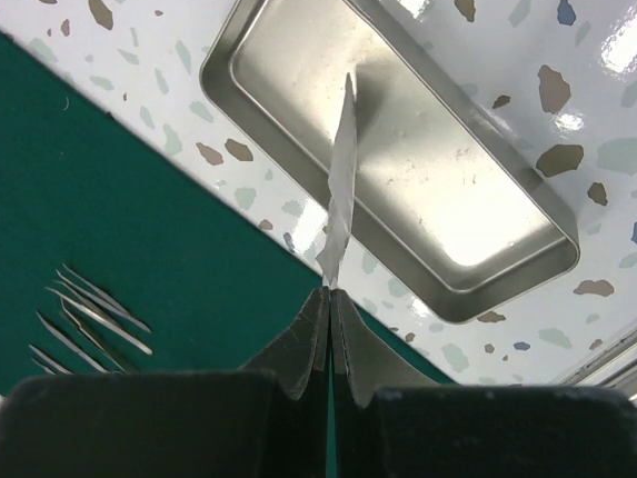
Prompt: In the actual world, the spot at (x=315, y=205) is how far from the spot at (x=163, y=310) (centimeters)? Number only.
Response: 20.3

Prompt: depth of the spot at (x=371, y=46)
Answer in centimeters. Number only.
Response: 21.4

Prompt: Along the viewing direction, how far away is the spot at (x=315, y=205) (centimeters)? Number only.
Response: 27.9

Prompt: What's the z-distance of the spot at (x=88, y=3) from the camera (centimeters)? Number only.
Response: 26.5

Prompt: Has the spot at (x=216, y=338) got more than 30 cm of space between it and the camera? Yes or no?
Response: yes

